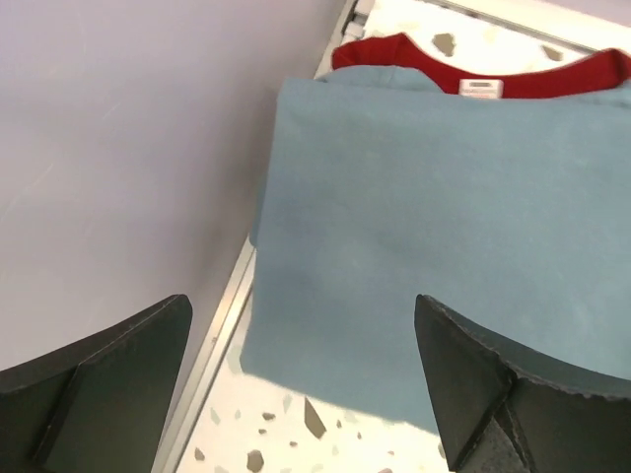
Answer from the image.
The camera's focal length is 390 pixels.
You're trying to reach the blue cloth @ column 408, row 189. Move left or right? Right
At what distance from the camera does the blue cloth appear? Don't use digits. Twenty-five centimetres
